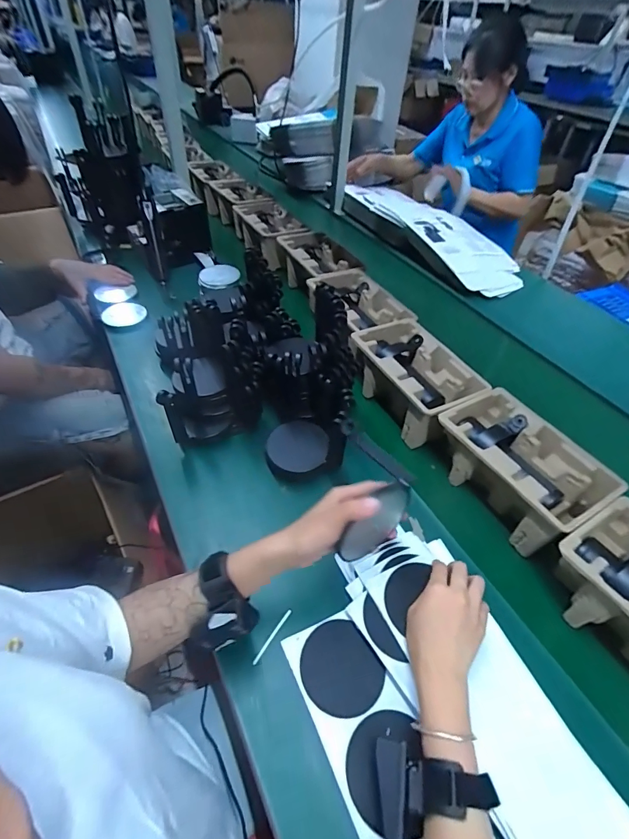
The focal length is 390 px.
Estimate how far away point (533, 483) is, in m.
0.548
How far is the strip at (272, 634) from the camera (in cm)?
46.2
